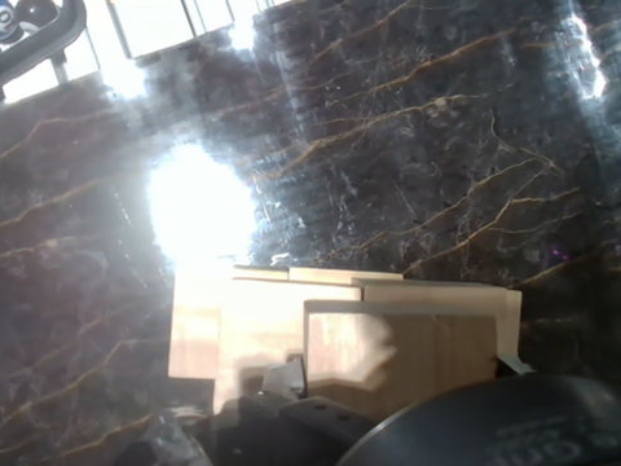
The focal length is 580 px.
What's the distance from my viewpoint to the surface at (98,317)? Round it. Around 0.36m
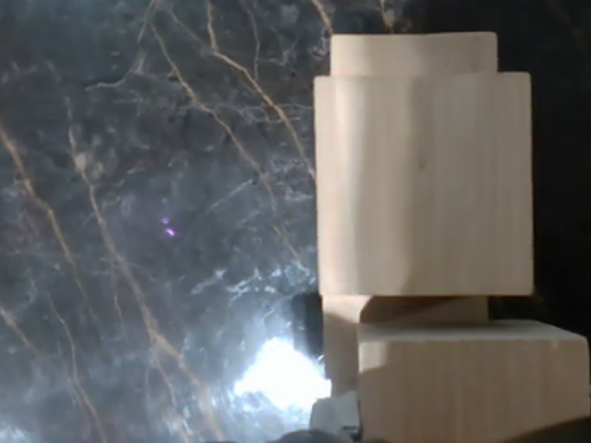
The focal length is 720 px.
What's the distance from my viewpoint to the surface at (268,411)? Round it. Around 0.31m
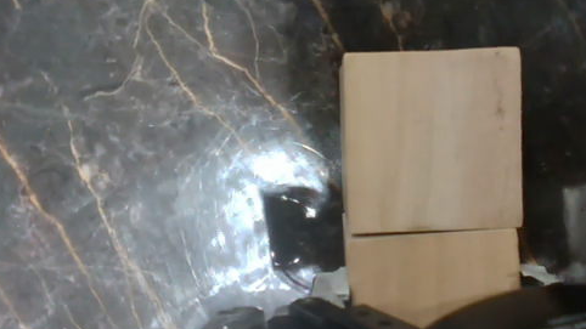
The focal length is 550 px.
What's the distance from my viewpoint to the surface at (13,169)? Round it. Around 0.25m
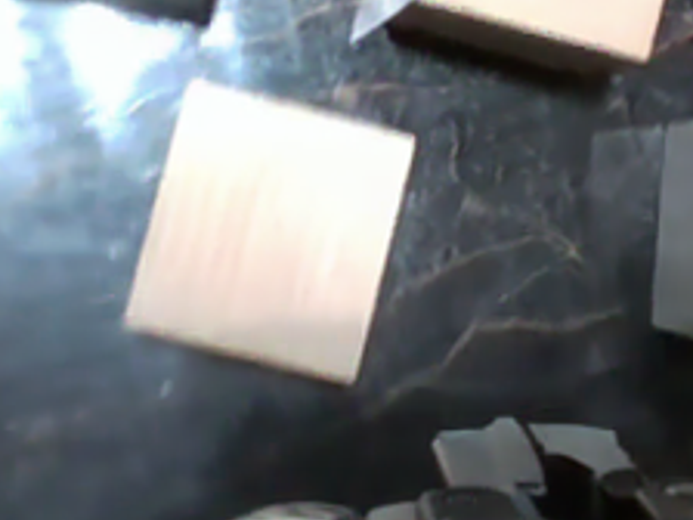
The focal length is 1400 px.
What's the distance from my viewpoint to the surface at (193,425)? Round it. Around 0.39m
